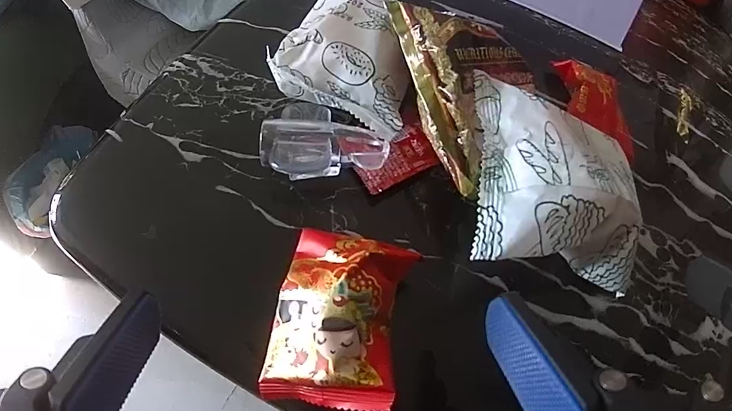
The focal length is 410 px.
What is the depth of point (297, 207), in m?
0.192
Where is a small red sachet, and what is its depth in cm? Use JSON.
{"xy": [592, 88], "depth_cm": 19.9}
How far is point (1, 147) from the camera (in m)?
0.709
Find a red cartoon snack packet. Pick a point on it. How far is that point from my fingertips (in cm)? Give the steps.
Where the fingertips would meet: at (324, 279), depth ≈ 13.1 cm
Red cartoon snack packet: at (328, 348), depth ≈ 13.0 cm
Forward = object depth − fingertip depth = 13.0 − 13.1 = -0.1 cm
Right of the fingertips ≈ 0.1 cm
Down from the fingertips ≈ 2.5 cm
Distance = √(forward² + right² + down²) = √((-0.1)² + 0.1² + 2.5²) = 2.5 cm
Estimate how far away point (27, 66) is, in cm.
70.2
